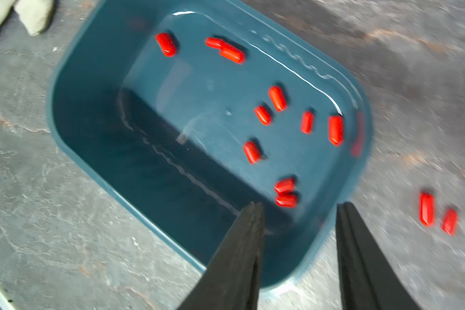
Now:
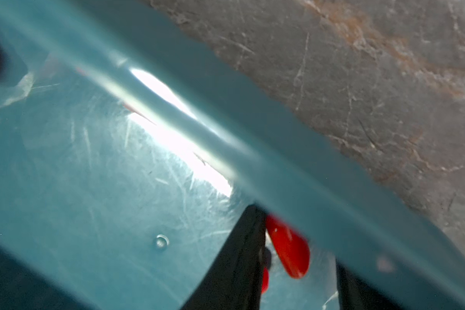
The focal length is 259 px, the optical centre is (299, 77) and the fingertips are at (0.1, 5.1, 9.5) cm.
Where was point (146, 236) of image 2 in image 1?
[222, 111]
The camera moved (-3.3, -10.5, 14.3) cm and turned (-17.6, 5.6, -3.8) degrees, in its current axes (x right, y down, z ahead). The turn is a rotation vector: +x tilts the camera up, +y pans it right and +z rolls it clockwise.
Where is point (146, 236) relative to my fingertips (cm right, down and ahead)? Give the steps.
Match in image 1: (222, 111)
Lens distortion: small
Without the rotation = (222, 111) rotated by (17.6, -5.6, 3.8) degrees = (193, 24)
Shift in y = 24 - 236 = -212 px
Pixels from centre = 24 - 77 = -53 px
Depth = (focal length * move down - pixels from centre * move ahead) / shift = (259 * (-10.5) - (-53) * 14.3) / (-212) = (-2719.5 - (-757.9)) / (-212) = -1961.6 / (-212) = 9.3 cm
Right of the camera ≈ -5.5 cm
Down from the camera ≈ 5.3 cm
From the fingertips = (right, down, depth) - fingertips = (-5.5, 5.3, 9.3) - (0.1, 5.1, 9.5) = (-5.6, 0.2, -0.2) cm
Between the fingers? no
